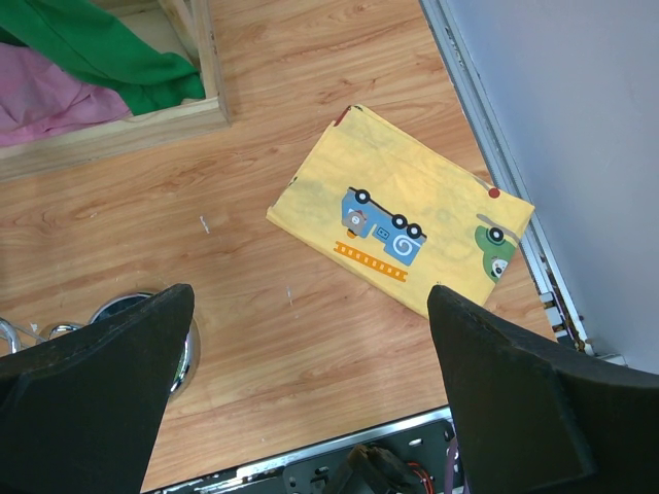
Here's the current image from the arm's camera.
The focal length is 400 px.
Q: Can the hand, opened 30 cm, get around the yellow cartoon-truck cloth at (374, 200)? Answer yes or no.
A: Yes.
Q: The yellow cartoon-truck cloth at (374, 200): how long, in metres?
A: The estimated length of the yellow cartoon-truck cloth at (374, 200) is 0.282 m.
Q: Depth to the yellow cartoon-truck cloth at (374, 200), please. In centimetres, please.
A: The camera sees the yellow cartoon-truck cloth at (374, 200) at a depth of 50.4 cm.
